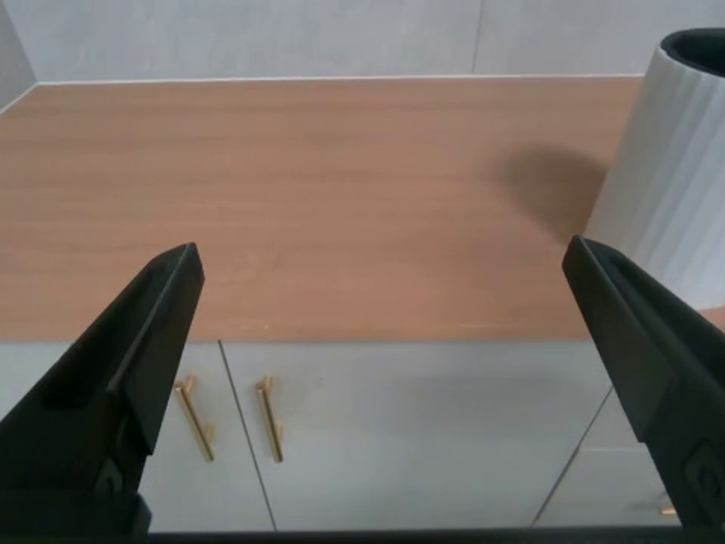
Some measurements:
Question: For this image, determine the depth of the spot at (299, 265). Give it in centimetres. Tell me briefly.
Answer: The spot at (299, 265) appears at a camera distance of 46.3 centimetres.

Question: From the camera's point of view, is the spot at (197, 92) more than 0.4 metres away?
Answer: Yes.

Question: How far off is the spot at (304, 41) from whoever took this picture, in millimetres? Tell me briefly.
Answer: The spot at (304, 41) lies at roughly 802 millimetres from the camera.

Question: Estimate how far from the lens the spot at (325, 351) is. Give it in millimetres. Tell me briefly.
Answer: The spot at (325, 351) has a depth from the camera of 408 millimetres.

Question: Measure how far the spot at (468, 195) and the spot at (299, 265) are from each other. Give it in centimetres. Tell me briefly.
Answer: Between the spot at (468, 195) and the spot at (299, 265), the distance is 21.2 centimetres.

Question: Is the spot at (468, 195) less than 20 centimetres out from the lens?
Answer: No.

